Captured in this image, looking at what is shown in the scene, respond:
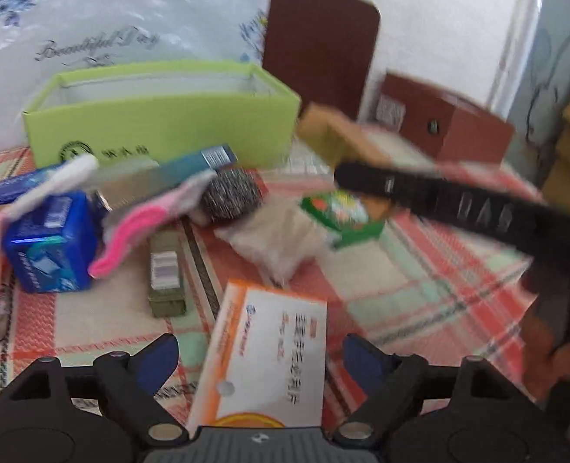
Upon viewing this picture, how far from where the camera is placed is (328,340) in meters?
0.206

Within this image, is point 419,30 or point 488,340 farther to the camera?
point 419,30

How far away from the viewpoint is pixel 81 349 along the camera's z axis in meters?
0.160

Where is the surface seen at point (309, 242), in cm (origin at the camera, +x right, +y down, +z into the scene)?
(1.9, 0.8, 25.2)

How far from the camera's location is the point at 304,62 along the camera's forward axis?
471 millimetres

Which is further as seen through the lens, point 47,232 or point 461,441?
point 47,232

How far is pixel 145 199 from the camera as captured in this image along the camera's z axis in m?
0.214

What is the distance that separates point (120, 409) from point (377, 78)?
654mm

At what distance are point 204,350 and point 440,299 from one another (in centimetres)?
20.6

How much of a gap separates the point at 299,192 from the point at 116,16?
335 mm

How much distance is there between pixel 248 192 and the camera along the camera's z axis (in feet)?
0.833

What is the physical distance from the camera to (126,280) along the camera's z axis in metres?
0.209

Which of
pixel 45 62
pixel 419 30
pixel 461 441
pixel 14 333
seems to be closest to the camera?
pixel 461 441

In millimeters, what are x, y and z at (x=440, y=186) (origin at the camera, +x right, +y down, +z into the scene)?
(56, -17, 106)

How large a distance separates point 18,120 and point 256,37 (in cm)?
36.5

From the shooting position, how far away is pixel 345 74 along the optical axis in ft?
1.680

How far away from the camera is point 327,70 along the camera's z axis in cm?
49.4

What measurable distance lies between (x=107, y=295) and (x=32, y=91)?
34.3 centimetres

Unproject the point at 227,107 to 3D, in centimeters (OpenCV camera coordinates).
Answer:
(-5.4, -12.1, 29.4)

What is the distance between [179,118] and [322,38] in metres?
0.313

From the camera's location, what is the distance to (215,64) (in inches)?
16.16

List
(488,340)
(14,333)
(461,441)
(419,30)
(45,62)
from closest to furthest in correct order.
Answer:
(461,441) < (14,333) < (488,340) < (45,62) < (419,30)

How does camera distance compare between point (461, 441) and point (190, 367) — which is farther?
point (190, 367)
